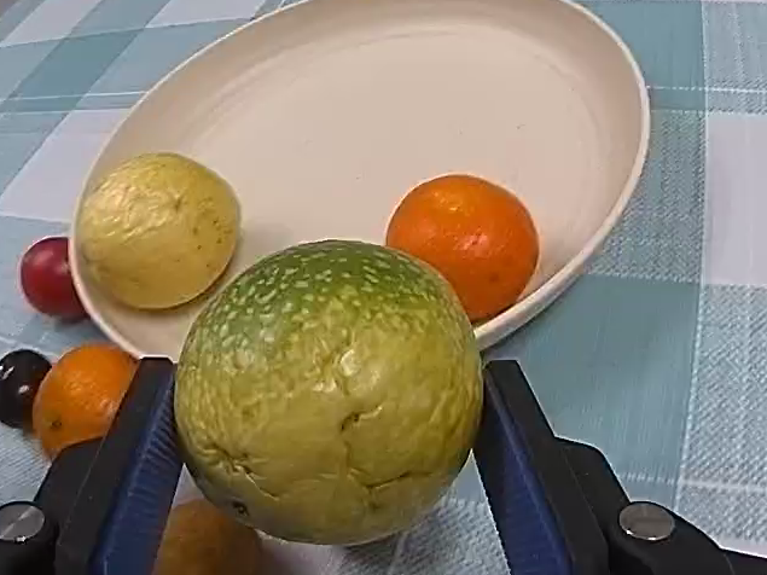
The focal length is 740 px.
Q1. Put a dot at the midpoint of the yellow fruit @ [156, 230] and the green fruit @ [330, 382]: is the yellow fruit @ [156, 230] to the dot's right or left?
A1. left

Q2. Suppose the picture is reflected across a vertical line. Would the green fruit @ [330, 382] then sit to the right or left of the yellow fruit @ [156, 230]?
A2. left

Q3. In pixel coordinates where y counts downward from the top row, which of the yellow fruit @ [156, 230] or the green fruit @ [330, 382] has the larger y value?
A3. the green fruit

